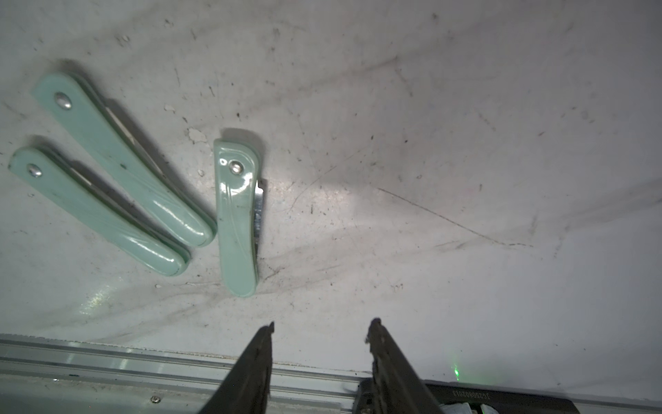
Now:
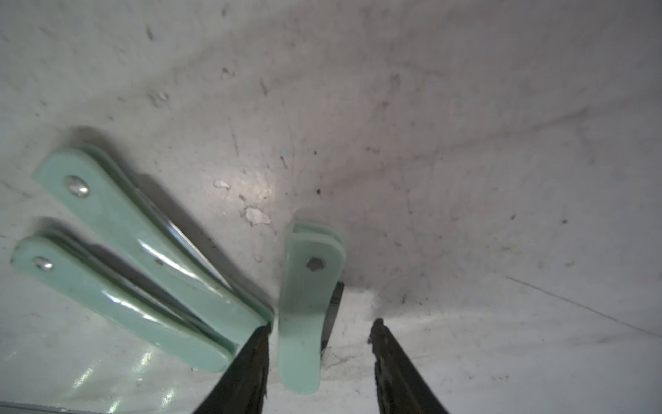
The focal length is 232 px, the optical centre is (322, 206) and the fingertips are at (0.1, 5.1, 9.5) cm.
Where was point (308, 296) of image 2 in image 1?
[234, 197]
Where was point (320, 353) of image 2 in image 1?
[253, 256]
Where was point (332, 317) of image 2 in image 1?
[260, 224]
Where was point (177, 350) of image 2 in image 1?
[139, 255]
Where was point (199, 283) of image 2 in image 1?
[154, 186]
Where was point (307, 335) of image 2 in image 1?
[238, 235]
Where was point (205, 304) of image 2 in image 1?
[160, 208]
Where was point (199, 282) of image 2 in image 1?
[154, 185]
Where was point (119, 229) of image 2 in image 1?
[94, 138]
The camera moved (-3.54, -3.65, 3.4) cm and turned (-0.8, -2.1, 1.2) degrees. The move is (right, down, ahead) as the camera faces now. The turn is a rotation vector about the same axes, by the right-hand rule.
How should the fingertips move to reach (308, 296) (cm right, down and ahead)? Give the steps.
Same point in image 1: (234, 197)
Lens distortion: small
With the camera's turn undone = (234, 197) rotated by (0.8, 2.1, -1.2) degrees = (243, 196)
Disparity in y = 196 - 296 = -100 px
Pixels from centre = 196 - 206 = -10 px
Depth = (focal length * move down - pixels from centre * move ahead) / disparity = (232 * (-3.65) - (-10) * 3.4) / (-100) = (-846.8 - (-34)) / (-100) = -812.8 / (-100) = 8.1 cm
Right of the camera: about -0.5 cm
Down from the camera: about 2.9 cm
Offset = (right, down, depth) - fingertips = (-0.5, 2.9, 8.1) - (0.1, 5.1, 9.5) = (-0.6, -2.2, -1.4) cm
Between the fingers? no
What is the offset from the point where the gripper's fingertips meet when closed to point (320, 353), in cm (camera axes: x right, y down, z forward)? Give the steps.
Same point in image 1: (253, 256)
Lens distortion: small
With the camera's turn undone = (253, 256) rotated by (0.8, 2.1, -1.2) degrees = (263, 253)
Disparity in y = 253 - 353 = -100 px
Pixels from centre = 253 - 206 = 47 px
Depth = (focal length * move down - pixels from centre * move ahead) / disparity = (232 * (-3.65) - 47 * 3.4) / (-100) = (-846.8 - 159.8) / (-100) = -1006.6 / (-100) = 10.1 cm
Right of the camera: about -0.1 cm
Down from the camera: about 5.9 cm
Offset = (right, down, depth) - fingertips = (-0.1, 5.9, 10.1) - (0.1, 5.1, 9.5) = (-0.2, 0.8, 0.6) cm
Between the fingers? maybe
